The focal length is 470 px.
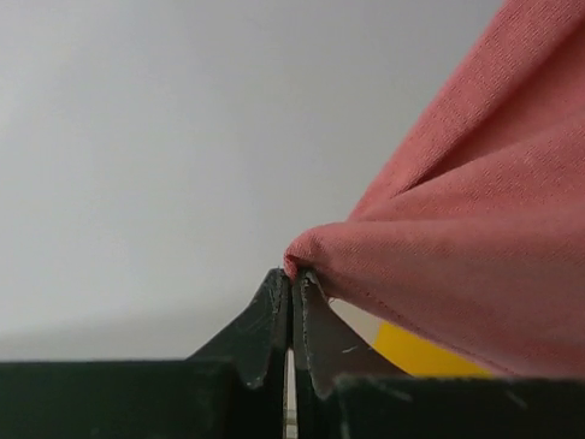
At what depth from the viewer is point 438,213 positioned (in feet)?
0.43

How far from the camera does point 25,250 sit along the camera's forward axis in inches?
17.57

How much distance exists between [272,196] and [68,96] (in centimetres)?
18.6

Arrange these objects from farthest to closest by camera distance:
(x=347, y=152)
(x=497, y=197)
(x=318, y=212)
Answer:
1. (x=318, y=212)
2. (x=347, y=152)
3. (x=497, y=197)

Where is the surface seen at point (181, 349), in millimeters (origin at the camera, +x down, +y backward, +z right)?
(143, -516, -123)

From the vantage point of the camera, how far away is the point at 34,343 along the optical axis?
0.51m

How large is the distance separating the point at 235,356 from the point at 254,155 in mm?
332

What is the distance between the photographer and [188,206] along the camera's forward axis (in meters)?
0.42

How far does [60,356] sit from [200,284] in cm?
19.4

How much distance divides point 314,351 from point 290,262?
0.175 feet

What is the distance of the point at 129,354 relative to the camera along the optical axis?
0.52 metres

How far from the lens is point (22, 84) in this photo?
0.37 metres

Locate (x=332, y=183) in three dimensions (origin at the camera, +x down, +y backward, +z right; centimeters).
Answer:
(-3.2, -41.8, 3.6)

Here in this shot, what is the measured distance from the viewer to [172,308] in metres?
0.48

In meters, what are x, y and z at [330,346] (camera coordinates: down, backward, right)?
(0.023, -0.085, 0.007)

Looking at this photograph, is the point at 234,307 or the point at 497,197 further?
the point at 234,307

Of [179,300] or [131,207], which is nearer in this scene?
[131,207]

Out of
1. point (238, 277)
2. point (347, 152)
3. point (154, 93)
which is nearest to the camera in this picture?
point (154, 93)

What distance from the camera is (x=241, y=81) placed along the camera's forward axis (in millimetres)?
370

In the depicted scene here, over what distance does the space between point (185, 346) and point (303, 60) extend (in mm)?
328

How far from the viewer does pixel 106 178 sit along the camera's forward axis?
16.10 inches

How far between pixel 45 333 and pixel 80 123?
252 mm

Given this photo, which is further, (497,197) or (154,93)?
(154,93)
